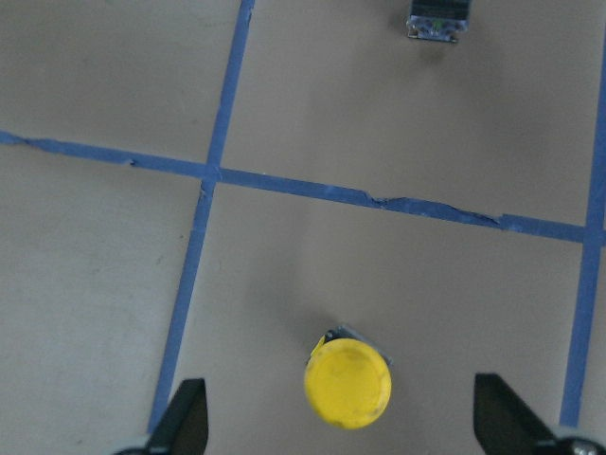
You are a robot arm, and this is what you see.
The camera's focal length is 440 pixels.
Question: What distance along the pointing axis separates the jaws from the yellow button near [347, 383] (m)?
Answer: 0.051 metres

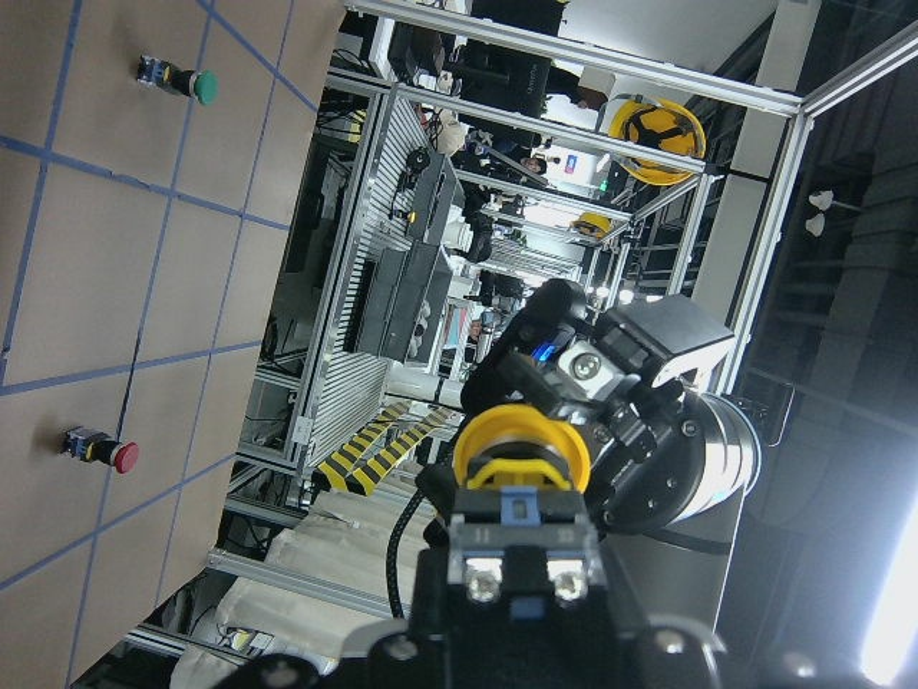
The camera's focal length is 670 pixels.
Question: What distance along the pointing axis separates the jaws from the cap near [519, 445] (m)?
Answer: 0.032 metres

